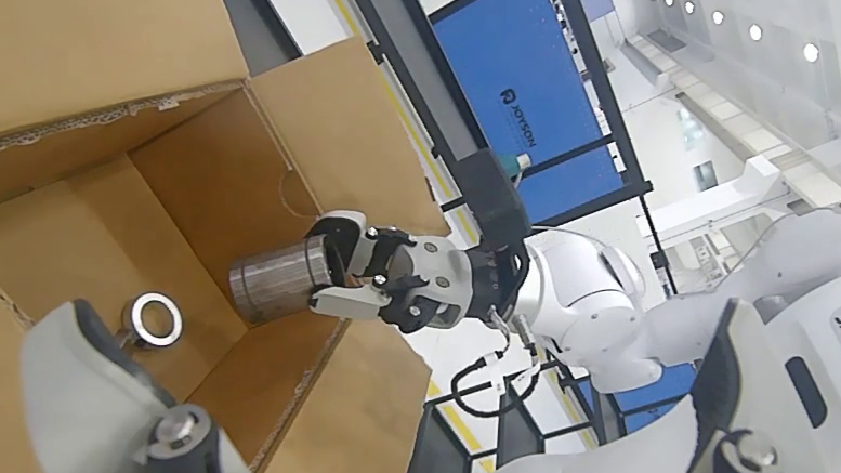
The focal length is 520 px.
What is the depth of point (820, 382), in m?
0.383
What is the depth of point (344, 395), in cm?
43.6
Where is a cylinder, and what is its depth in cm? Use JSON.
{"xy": [273, 285], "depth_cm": 36.2}
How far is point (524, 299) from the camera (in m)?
0.426
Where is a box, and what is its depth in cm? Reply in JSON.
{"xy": [48, 62], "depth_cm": 26.5}
